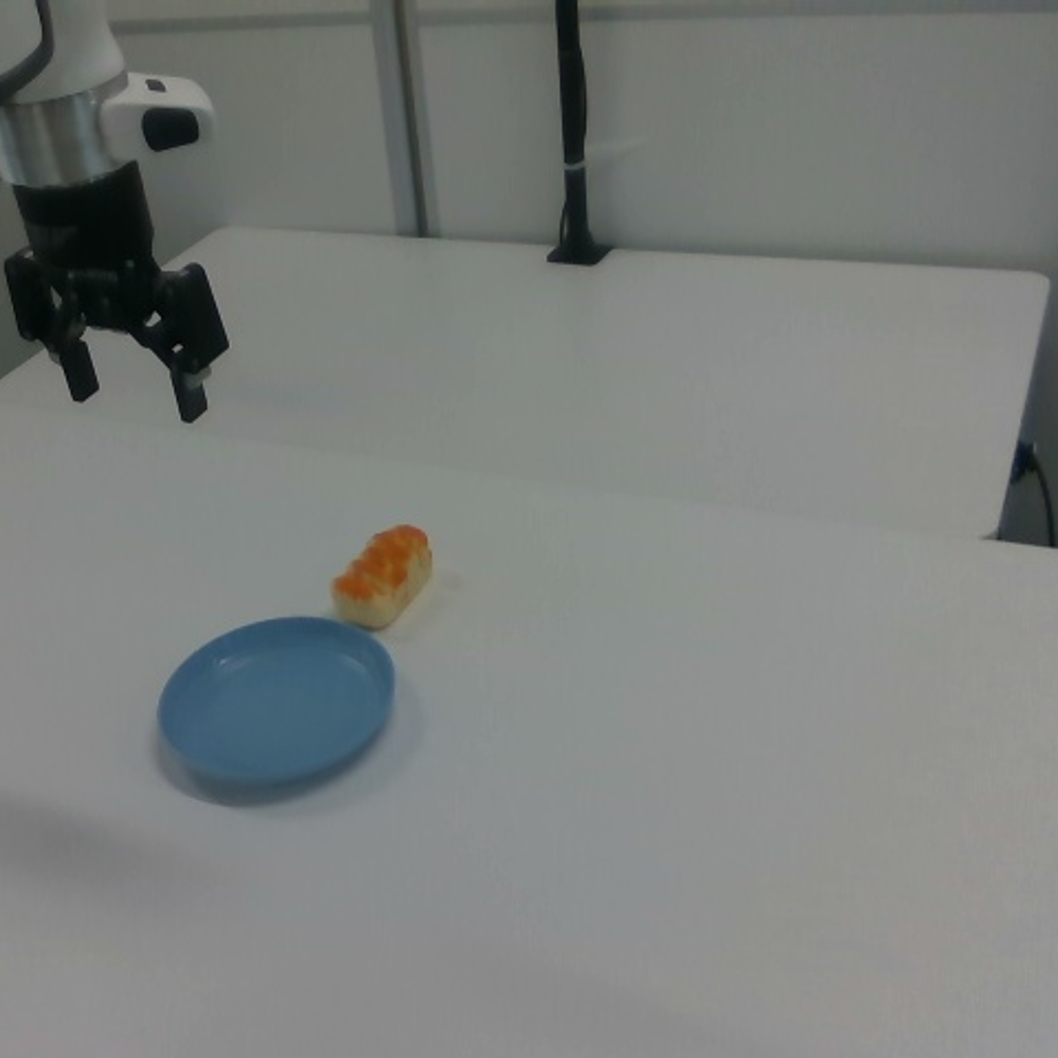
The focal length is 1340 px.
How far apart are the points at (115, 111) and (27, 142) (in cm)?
5.2
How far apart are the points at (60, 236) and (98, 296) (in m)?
0.05
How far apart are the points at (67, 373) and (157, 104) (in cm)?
20.7
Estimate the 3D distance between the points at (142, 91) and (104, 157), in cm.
4.4
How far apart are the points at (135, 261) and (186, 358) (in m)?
0.07
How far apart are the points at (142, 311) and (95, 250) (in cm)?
5.2
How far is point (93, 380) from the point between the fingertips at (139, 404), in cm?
4.5
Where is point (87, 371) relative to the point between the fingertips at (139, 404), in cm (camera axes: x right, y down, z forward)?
-3.8, -2.4, 1.3
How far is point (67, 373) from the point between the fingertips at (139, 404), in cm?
5.3
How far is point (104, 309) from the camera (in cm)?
82.6
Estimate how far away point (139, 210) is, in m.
0.80
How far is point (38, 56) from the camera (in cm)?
69.5
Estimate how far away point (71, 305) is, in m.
0.84
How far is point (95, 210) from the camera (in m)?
0.78
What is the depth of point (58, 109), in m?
0.73
